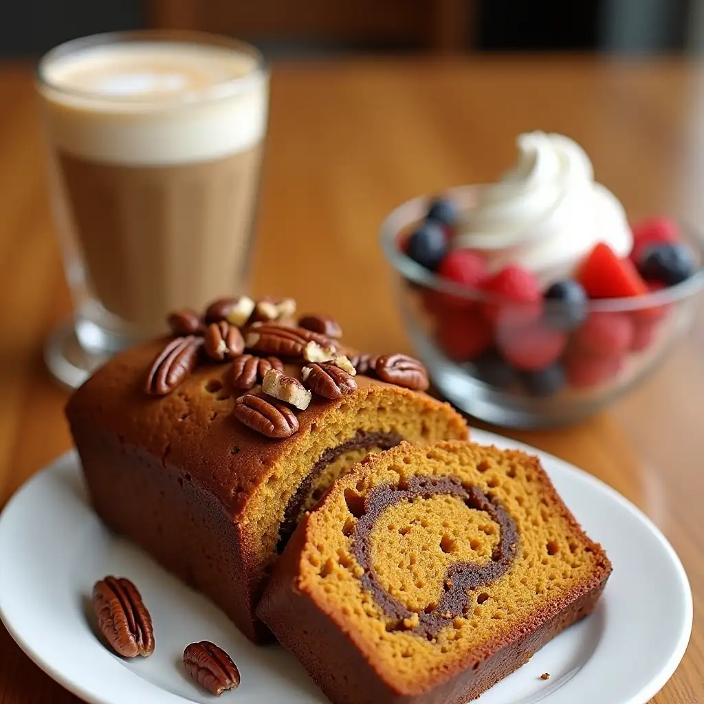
Kindly provide the distance between the pumpkin bread loaf at (238, 439) and the strawberry at (610, 275). 0.158 m
Q: distance between the whipped cream swirl at (546, 212) and the raspberry at (531, 346)? 0.054 m
How far into the scene is the pumpkin bread loaf at (238, 439), counting from the camera? 0.455 m
